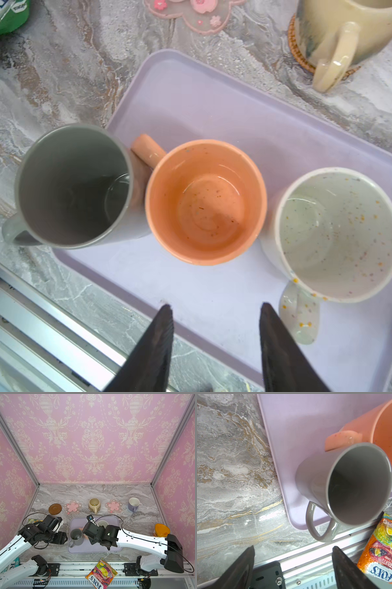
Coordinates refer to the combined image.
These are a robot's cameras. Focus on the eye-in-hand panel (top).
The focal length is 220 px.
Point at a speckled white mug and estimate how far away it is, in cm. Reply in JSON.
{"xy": [337, 234], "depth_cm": 23.3}
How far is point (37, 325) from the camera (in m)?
0.245
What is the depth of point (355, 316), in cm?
23.5
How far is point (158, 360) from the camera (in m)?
0.076
